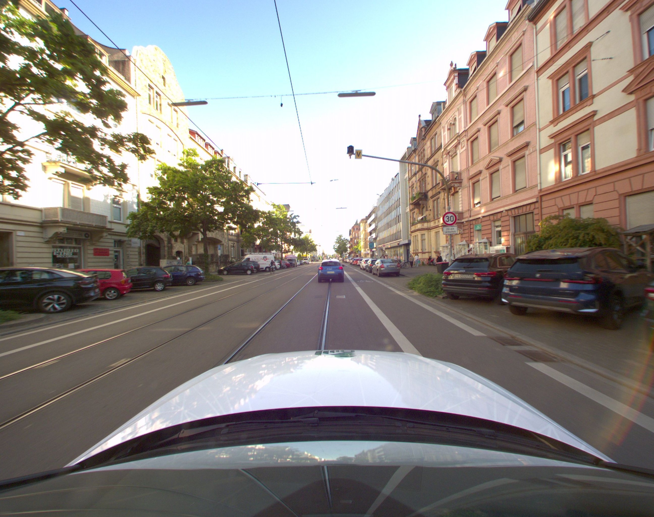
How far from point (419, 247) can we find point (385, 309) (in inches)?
1041

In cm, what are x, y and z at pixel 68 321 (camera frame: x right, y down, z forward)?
(-815, 199, 760)

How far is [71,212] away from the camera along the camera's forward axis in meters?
15.4

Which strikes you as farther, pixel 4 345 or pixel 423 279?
pixel 423 279

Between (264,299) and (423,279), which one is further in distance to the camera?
(423,279)

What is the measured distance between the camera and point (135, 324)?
21.3ft

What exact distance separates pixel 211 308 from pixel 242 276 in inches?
732

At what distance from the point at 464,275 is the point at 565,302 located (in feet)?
9.63

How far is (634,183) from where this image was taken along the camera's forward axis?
10.0 m

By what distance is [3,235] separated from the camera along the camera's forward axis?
44.6ft

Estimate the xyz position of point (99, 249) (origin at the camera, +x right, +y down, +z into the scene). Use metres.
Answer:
(-17.31, -0.56, 18.23)

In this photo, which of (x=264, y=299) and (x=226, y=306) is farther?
(x=264, y=299)

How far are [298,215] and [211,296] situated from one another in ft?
128

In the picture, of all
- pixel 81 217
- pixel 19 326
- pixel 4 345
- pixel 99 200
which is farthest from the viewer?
pixel 99 200

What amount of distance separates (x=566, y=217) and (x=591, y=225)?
1.34m

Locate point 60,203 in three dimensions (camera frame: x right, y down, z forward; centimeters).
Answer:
(-1765, -343, 1591)

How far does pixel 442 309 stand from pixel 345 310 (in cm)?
296

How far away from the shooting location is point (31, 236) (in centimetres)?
1420

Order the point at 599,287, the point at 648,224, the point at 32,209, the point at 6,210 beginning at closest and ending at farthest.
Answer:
the point at 599,287
the point at 648,224
the point at 6,210
the point at 32,209

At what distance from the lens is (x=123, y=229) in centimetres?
2037

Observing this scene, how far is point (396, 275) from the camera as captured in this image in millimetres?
20047

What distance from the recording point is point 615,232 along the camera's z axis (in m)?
10.7

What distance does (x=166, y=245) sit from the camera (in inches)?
1011
